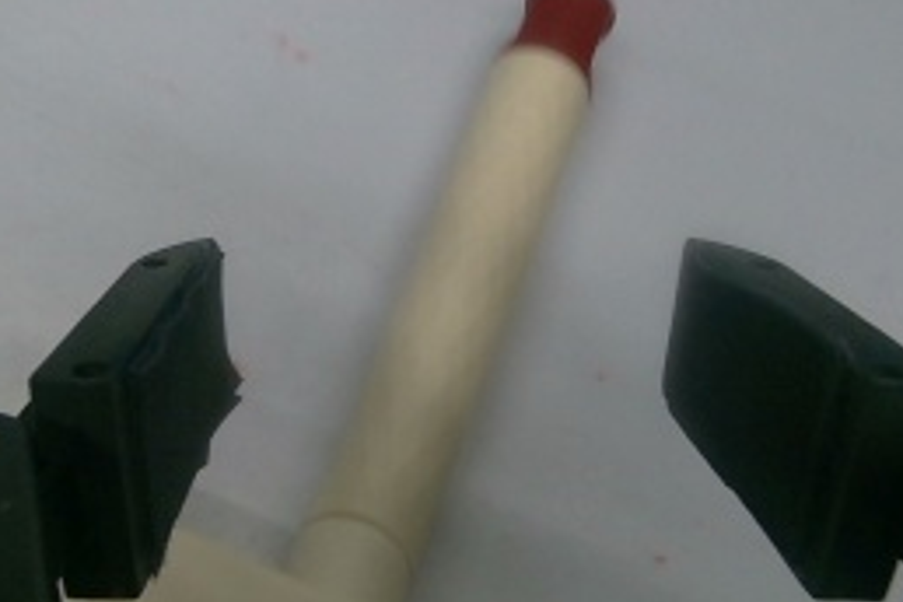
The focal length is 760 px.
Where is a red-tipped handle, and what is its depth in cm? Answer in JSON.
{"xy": [572, 8], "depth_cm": 18.6}
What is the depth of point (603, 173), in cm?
18.4
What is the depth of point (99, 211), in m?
0.16
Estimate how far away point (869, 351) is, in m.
0.07
